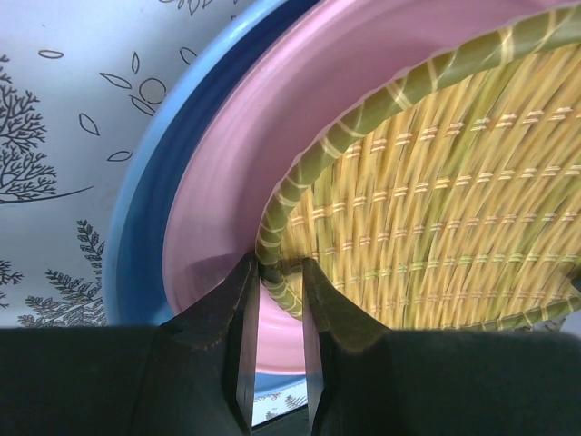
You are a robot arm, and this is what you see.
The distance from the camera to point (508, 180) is 15.0 cm.
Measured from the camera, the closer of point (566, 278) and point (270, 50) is point (270, 50).
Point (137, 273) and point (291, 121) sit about 7.5 cm from each other.
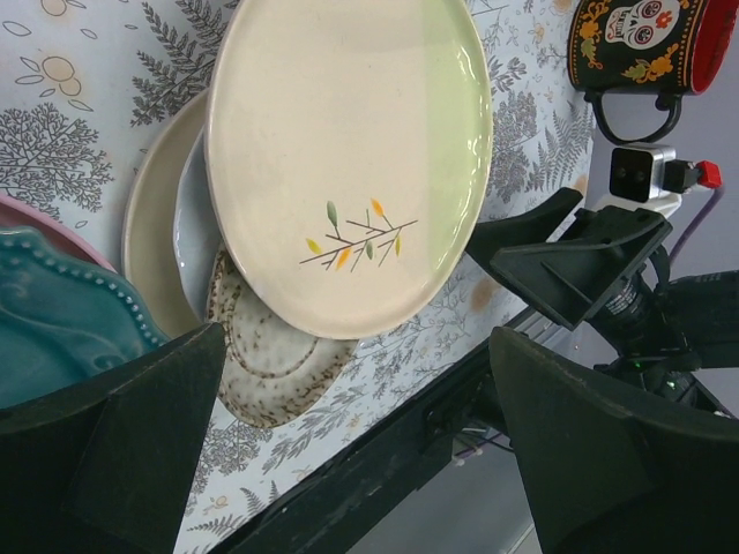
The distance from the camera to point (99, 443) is 8.0 cm.
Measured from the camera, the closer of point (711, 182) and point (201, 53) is point (201, 53).
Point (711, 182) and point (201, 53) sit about 36.5 cm from each other.
